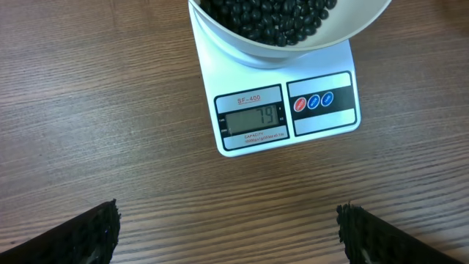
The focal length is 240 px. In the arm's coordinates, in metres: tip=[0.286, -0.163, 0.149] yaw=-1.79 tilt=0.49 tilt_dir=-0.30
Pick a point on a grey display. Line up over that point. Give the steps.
Grey display: pixel (256, 118)
Where the gripper would land: (227, 168)
Gap right in the image ≈ 0.028 m
Gap up in the image ≈ 0.052 m
Image right, in the arm's axes = (cos(yaw), sin(yaw)) = (cos(-1.79), sin(-1.79)) = (-0.217, -0.976)
Image up, in the arm's axes = (-sin(yaw), cos(yaw)) = (0.976, -0.217)
Move = gap right · image right + gap up · image up = 0.028 · (-0.217, -0.976) + 0.052 · (0.976, -0.217) = (0.045, -0.039) m
New position = tip + move = (0.286, -0.163) + (0.045, -0.039) = (0.331, -0.202) m
Distance to move = √(0.045² + (-0.039)²) = 0.060 m
Already lined up (within 0.02 m)? 0.060 ≥ 0.02, so no
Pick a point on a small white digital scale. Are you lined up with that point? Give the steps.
Small white digital scale: pixel (289, 105)
Where the gripper would land: (227, 168)
Gap right in the image ≈ 0.060 m
Gap up in the image ≈ 0.066 m
Image right, in the arm's axes = (cos(yaw), sin(yaw)) = (cos(-1.79), sin(-1.79)) = (-0.217, -0.976)
Image up, in the arm's axes = (-sin(yaw), cos(yaw)) = (0.976, -0.217)
Move = gap right · image right + gap up · image up = 0.060 · (-0.217, -0.976) + 0.066 · (0.976, -0.217) = (0.051, -0.073) m
New position = tip + move = (0.286, -0.163) + (0.051, -0.073) = (0.337, -0.236) m
Distance to move = √(0.051² + (-0.073)²) = 0.089 m
Lined up (within 0.02 m)? 0.089 ≥ 0.02, so no
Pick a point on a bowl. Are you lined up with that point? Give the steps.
Bowl: pixel (354, 14)
Where the gripper would land: (227, 168)
Gap right in the image ≈ 0.098 m
Gap up in the image ≈ 0.131 m
Image right, in the arm's axes = (cos(yaw), sin(yaw)) = (cos(-1.79), sin(-1.79)) = (-0.217, -0.976)
Image up, in the arm's axes = (-sin(yaw), cos(yaw)) = (0.976, -0.217)
Move = gap right · image right + gap up · image up = 0.098 · (-0.217, -0.976) + 0.131 · (0.976, -0.217) = (0.107, -0.124) m
New position = tip + move = (0.286, -0.163) + (0.107, -0.124) = (0.393, -0.287) m
Distance to move = √(0.107² + (-0.124)²) = 0.164 m
Lined up (within 0.02 m)? 0.164 ≥ 0.02, so no
